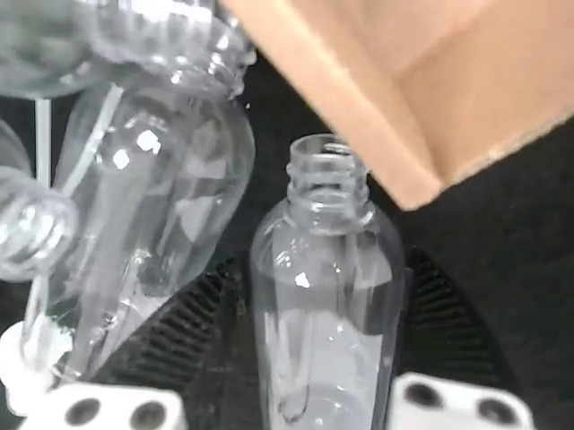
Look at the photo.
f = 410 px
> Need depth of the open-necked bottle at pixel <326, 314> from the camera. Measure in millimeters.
108 mm
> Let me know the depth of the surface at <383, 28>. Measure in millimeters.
94 mm
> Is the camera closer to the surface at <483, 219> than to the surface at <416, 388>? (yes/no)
no
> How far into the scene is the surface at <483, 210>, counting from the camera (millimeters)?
118 mm
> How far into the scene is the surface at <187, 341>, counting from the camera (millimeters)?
95 mm
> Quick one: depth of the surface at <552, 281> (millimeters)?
129 mm
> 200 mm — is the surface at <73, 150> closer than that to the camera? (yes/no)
yes
